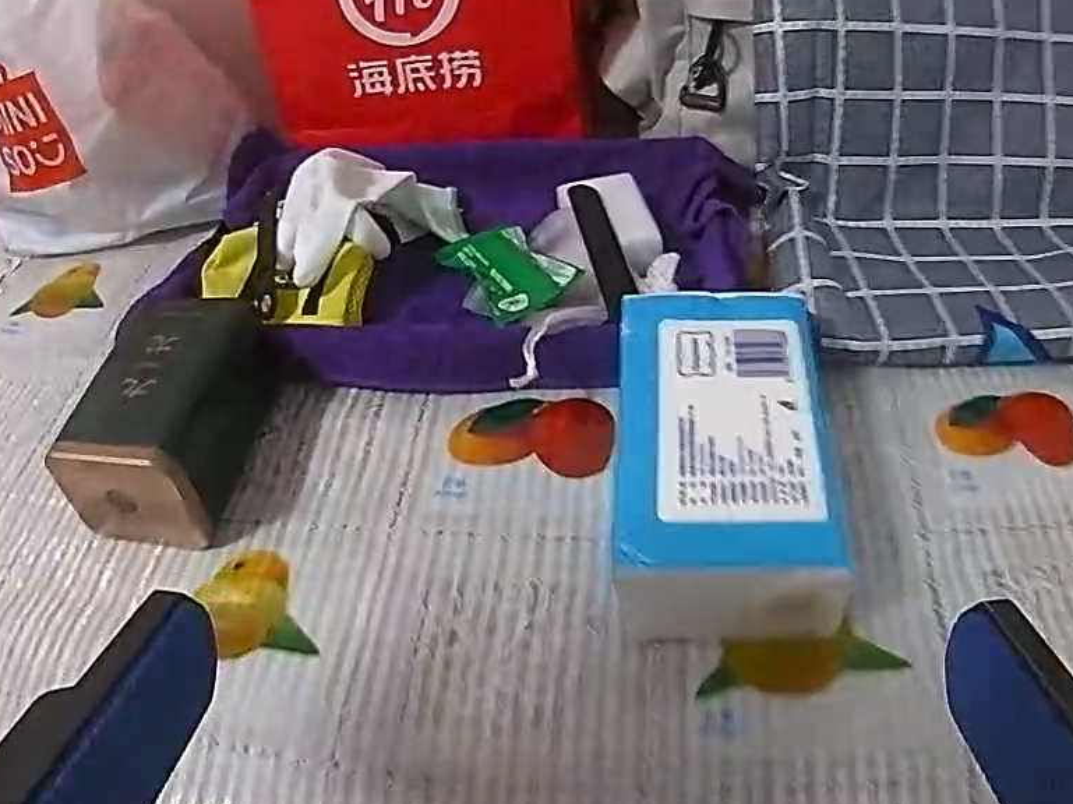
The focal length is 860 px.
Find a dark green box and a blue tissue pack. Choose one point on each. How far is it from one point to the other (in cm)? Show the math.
Dark green box: pixel (162, 419), depth ≈ 36.7 cm
Blue tissue pack: pixel (727, 454), depth ≈ 33.7 cm
Offset across the image ≈ 25.4 cm
Depth offset = 36.7 − 33.7 = 3.0 cm
Straight-line distance = √(offset across the image² + depth offset²) = √(25.4² + 3.0²) = 25.6 cm
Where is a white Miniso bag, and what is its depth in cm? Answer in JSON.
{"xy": [50, 63], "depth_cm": 47.2}
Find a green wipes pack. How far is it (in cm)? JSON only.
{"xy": [507, 272], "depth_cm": 48.9}
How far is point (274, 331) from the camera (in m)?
0.450
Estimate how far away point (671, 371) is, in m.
0.373
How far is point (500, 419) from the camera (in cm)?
44.1
